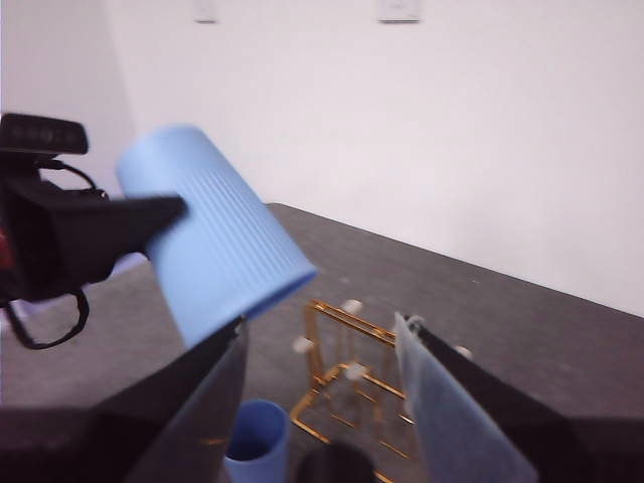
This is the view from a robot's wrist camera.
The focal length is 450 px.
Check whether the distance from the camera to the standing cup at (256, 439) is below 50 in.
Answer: Yep.
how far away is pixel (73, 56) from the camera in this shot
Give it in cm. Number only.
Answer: 114.4
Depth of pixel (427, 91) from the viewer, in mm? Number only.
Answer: 845
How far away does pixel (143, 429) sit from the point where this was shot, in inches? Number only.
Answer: 2.7
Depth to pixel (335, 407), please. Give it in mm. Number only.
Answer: 653
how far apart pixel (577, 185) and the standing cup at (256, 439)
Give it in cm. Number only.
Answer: 63.6
